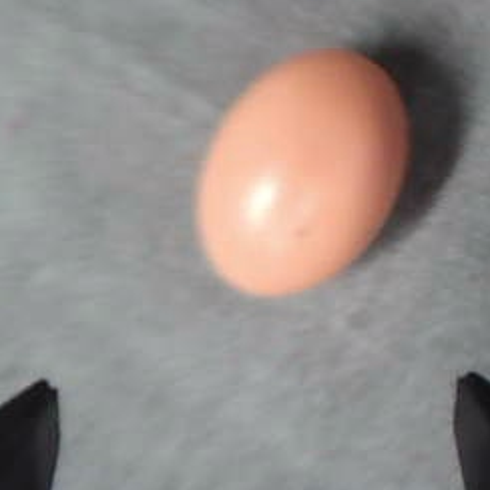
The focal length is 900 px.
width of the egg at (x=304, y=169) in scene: 0.06 metres.
